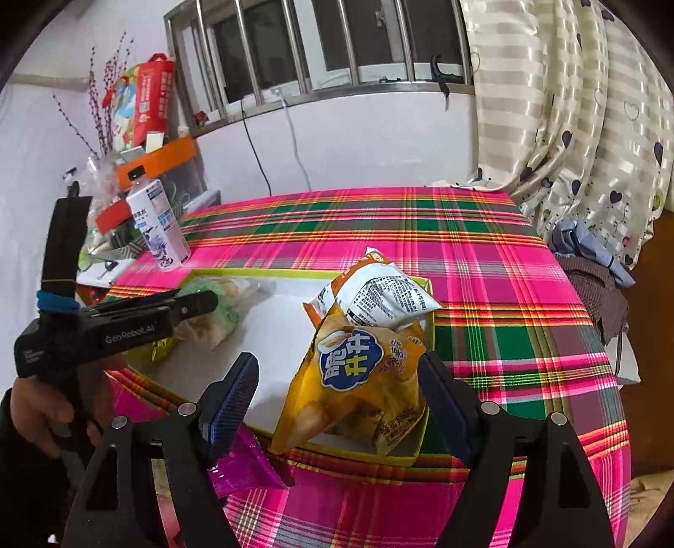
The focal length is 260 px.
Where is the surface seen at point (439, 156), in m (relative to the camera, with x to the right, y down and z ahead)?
(0.264, -0.334, 0.569)

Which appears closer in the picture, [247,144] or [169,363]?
[169,363]

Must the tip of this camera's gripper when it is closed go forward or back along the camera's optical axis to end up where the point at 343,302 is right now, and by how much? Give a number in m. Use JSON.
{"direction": "forward", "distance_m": 0.054}

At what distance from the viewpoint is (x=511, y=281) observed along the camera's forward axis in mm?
240

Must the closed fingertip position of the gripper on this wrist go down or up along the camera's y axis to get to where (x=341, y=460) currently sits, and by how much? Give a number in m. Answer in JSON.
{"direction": "down", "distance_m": 0.079}

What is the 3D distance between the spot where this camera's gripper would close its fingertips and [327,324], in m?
0.035

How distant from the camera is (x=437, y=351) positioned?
198mm

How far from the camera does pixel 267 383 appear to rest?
0.198 m

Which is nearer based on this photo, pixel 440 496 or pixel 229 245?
pixel 440 496

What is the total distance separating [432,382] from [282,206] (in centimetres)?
47.1

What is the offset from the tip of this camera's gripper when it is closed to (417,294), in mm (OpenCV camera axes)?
(55, -31, 44)

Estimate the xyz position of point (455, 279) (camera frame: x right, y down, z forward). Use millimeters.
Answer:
(128, -8, 259)

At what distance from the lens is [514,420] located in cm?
6.2

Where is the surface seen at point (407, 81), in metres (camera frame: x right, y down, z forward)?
(0.175, -0.502, 0.471)

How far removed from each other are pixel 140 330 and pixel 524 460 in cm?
26.3

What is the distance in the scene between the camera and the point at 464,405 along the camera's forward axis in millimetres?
72

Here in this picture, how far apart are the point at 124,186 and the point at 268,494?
94.3 centimetres

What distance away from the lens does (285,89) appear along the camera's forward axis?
56.7 cm

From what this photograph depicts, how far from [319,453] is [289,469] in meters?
0.024

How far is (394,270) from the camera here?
0.181 m

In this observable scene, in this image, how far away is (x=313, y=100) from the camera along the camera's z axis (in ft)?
1.801

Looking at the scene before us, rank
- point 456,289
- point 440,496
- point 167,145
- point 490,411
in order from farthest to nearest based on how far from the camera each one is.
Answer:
point 167,145 → point 456,289 → point 440,496 → point 490,411

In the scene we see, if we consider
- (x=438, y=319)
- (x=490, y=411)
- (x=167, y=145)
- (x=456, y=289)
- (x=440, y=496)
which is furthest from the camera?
(x=167, y=145)

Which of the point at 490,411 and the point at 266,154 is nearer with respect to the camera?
the point at 490,411

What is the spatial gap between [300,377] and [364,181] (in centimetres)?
64.2

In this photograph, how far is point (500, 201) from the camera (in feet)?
1.279

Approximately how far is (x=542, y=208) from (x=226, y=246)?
758 mm
